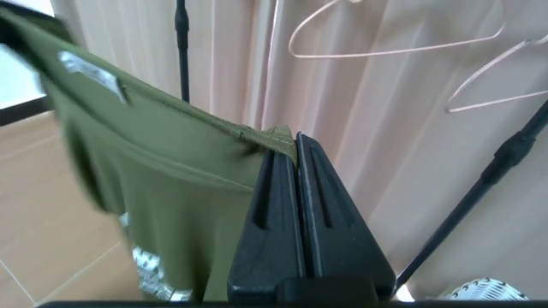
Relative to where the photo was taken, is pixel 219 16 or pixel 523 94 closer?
pixel 523 94

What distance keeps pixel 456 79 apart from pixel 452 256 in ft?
1.674

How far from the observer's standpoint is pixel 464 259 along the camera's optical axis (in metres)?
0.782

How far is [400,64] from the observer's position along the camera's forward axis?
677 millimetres

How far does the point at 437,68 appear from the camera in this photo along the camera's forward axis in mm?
643

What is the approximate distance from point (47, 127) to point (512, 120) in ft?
6.323

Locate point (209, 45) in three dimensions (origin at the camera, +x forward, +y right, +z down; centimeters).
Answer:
(92.6, -20.7, -36.8)

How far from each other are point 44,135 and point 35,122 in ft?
0.448

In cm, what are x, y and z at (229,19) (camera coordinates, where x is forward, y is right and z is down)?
(79.7, -12.0, -39.4)

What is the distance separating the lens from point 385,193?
35.97 inches

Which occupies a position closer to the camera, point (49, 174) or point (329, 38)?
point (329, 38)

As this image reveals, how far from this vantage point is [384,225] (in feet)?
3.300

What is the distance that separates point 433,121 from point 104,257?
1161 millimetres

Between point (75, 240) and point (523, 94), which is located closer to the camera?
point (523, 94)

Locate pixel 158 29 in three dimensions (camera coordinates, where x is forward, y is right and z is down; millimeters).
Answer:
(972, -397, -446)

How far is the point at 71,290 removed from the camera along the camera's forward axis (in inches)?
35.95

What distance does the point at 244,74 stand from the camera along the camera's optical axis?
897mm

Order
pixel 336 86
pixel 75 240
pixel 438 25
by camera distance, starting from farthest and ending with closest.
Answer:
pixel 75 240
pixel 336 86
pixel 438 25

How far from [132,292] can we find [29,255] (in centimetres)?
41.3

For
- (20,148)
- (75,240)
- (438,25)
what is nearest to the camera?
(438,25)

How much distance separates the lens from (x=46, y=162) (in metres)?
1.289

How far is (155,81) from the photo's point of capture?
1.160m

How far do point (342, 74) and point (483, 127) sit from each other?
36.7 centimetres
